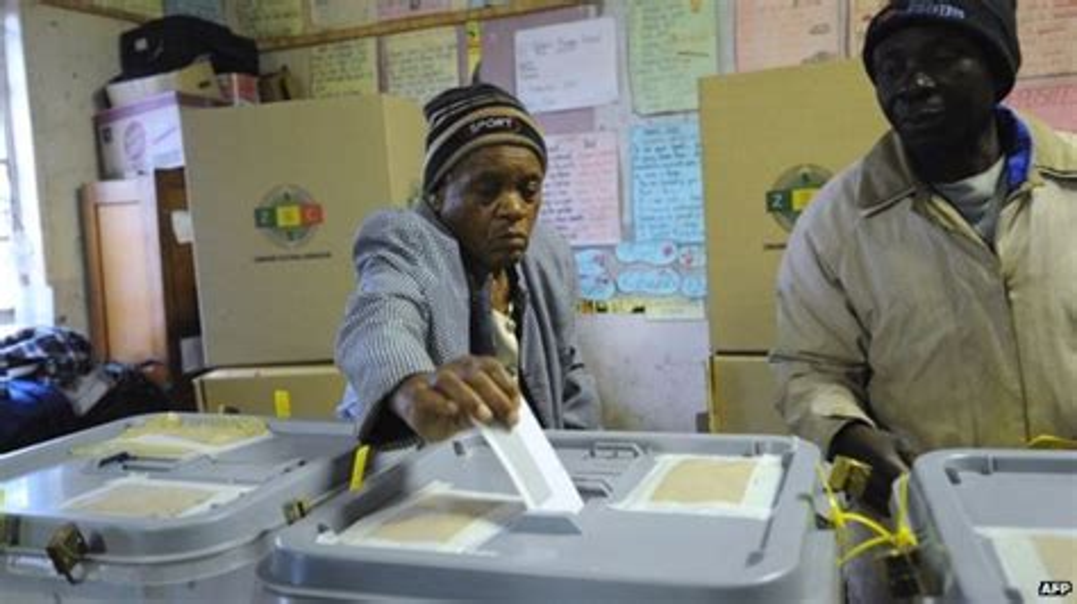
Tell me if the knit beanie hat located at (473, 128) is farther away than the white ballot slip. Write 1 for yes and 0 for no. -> 1
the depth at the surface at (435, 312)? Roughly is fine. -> 1.9 m
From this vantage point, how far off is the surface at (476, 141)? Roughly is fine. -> 2.0 m
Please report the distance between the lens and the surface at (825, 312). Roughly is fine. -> 2.0 m
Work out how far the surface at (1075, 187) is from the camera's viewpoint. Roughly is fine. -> 1.9 m
